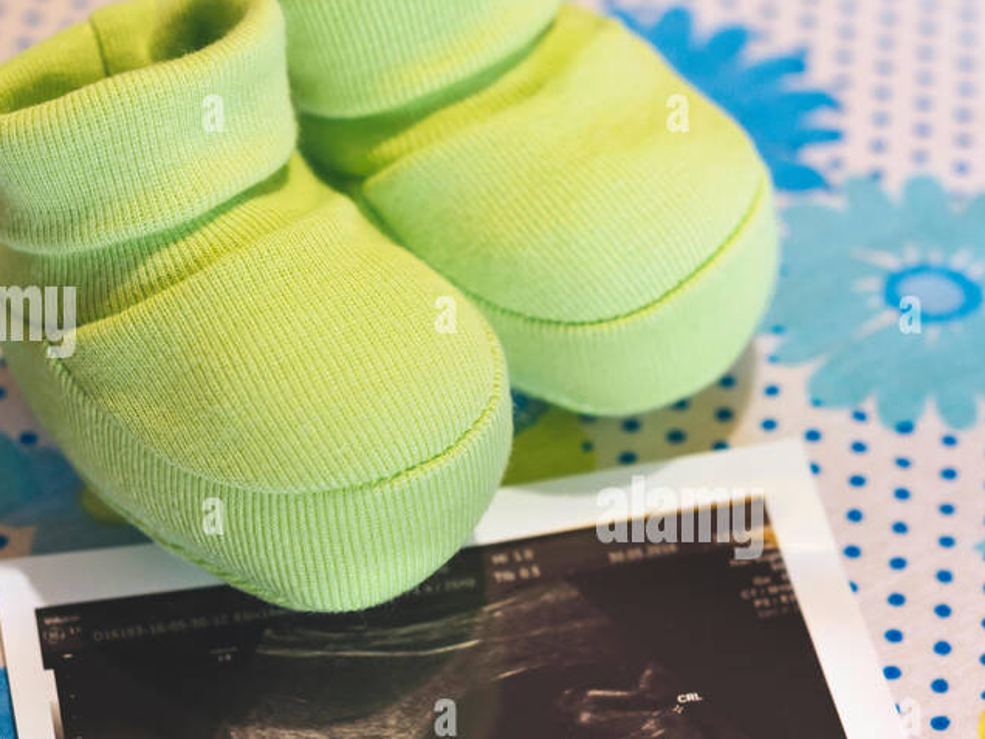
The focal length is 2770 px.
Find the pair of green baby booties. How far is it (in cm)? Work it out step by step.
Location: (356, 236)
Opposite edges: (6, 344), (742, 132)
Size in pixels = √((742 - 6)² + (344 - 132)²) = 766 px
Actual size ≈ 9.9 cm
Distance = focal length × actual size / size in pixels = 2770 × 9.9 / 766 = 35.8 cm
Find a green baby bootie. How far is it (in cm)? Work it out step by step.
Location: (229, 310)
Opposite edges: (48, 44), (417, 581)
Size in pixels = √((417 - 48)² + (581 - 44)²) = 652 px
Actual size ≈ 8.2 cm
Distance = focal length × actual size / size in pixels = 2770 × 8.2 / 652 = 34.8 cm
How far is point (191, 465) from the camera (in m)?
0.341
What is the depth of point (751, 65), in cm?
45.6
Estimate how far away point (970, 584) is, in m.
0.385
